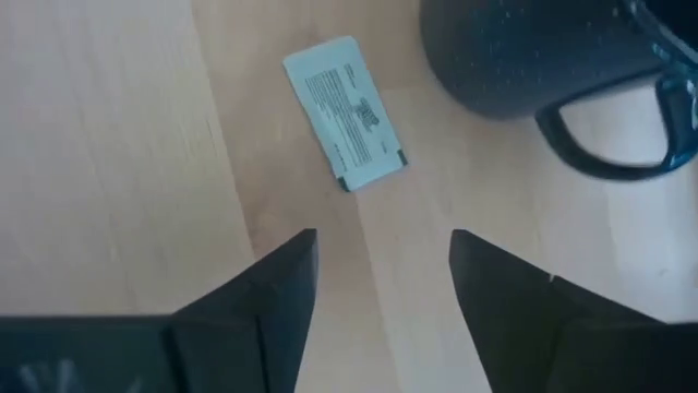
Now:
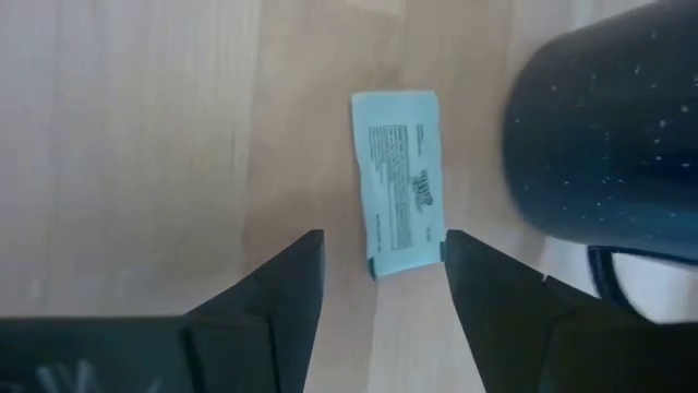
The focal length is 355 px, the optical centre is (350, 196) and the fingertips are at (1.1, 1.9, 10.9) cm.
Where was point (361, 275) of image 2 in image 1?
[337, 192]
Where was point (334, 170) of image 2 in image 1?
[289, 122]
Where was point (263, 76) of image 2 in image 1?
[211, 63]
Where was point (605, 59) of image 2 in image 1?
out of view
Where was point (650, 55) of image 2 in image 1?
out of view
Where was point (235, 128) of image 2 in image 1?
[205, 112]
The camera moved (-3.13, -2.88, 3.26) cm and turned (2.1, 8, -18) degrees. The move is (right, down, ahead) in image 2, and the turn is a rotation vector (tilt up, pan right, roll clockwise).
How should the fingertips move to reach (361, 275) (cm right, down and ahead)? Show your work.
Same point in image 1: (337, 192)
Lens distortion: small
Without the rotation = (337, 192) rotated by (-2.1, -8, 18) degrees = (287, 193)
Disparity in y = 193 - 275 = -82 px
Pixels from centre = 193 - 196 = -3 px
Depth = (focal length × move down - pixels from centre × move ahead) / disparity = (355 × (-2.88) - (-3) × 3.26) / (-82) = (-1022.4 - (-9.78)) / (-82) = -1012.62 / (-82) = 12.3 cm
Right of the camera = (x - centre x) × depth / focal length = (361 - 350) × 12.3 / 355 = 0.4 cm
Down from the camera = (y - centre y) × depth / focal length = (275 - 196) × 12.3 / 355 = 2.7 cm
From the fingertips = (right, down, depth) - fingertips = (0.4, 2.7, 12.3) - (1.1, 1.9, 10.9) = (-0.7, 0.8, 1.4) cm
Between the fingers? maybe
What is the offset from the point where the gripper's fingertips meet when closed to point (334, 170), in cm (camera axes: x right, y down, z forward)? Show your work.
Same point in image 1: (289, 122)
Lens distortion: small
Without the rotation = (289, 122) rotated by (-2.1, -8, 18) degrees = (263, 110)
Disparity in x = 263 - 334 = -71 px
Pixels from centre = 263 - 350 = -87 px
Depth = (focal length × move right - pixels from centre × move ahead) / disparity = (355 × (-3.13) - (-87) × 3.26) / (-71) = (-1111.15 - (-283.62)) / (-71) = -827.53 / (-71) = 11.7 cm
Right of the camera = (x - centre x) × depth / focal length = (334 - 350) × 11.7 / 355 = -0.5 cm
Down from the camera = (y - centre y) × depth / focal length = (170 - 196) × 11.7 / 355 = -0.9 cm
From the fingertips = (right, down, depth) - fingertips = (-0.5, -0.9, 11.7) - (1.1, 1.9, 10.9) = (-1.6, -2.8, 0.8) cm
Between the fingers? no
